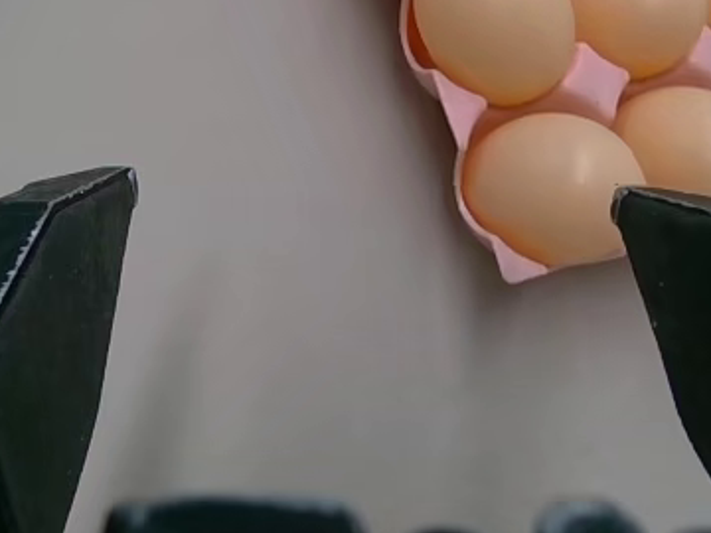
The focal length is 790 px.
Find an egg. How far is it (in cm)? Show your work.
Pixel: (542, 178)
Edge pixels: (527, 255), (572, 116)
Size in pixels = √((572 - 527)² + (255 - 116)²) = 146 px
Physical size ≈ 3.7 cm
Distance from the camera = focal length · physical size / size in pixels = 790 · 3.7 / 146 = 20.0 cm
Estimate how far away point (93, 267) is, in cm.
8.6
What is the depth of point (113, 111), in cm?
20.8
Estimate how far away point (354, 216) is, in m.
0.213
